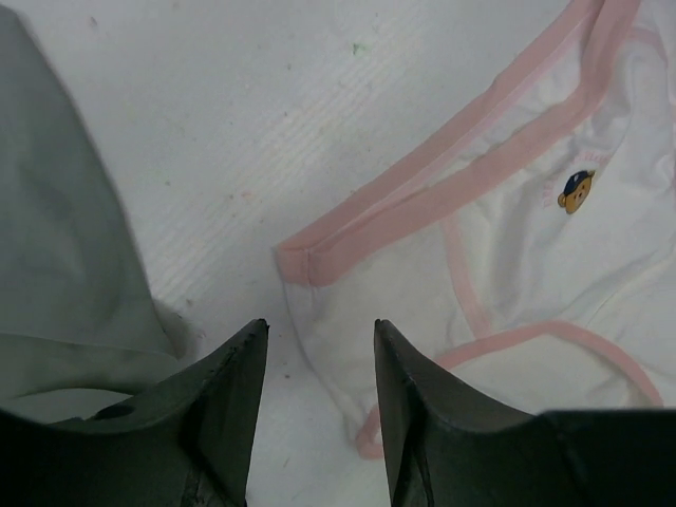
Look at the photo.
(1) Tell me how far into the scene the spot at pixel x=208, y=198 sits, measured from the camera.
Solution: Approximately 0.187 m
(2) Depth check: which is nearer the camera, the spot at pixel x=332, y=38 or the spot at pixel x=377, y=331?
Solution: The spot at pixel x=377, y=331
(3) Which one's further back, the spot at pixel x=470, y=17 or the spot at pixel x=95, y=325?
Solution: The spot at pixel x=470, y=17
